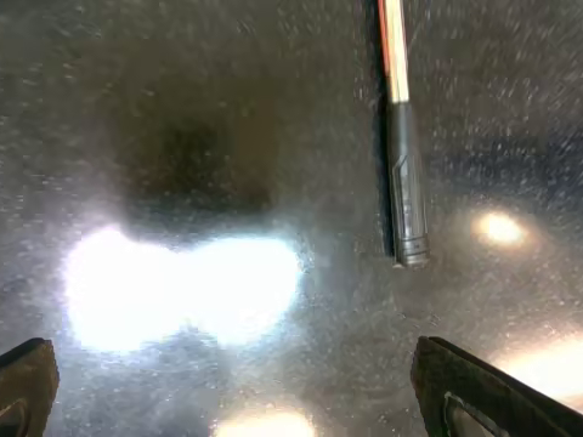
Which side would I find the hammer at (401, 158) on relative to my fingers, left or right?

right

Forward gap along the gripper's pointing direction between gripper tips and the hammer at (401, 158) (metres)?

roughly 0.116 m

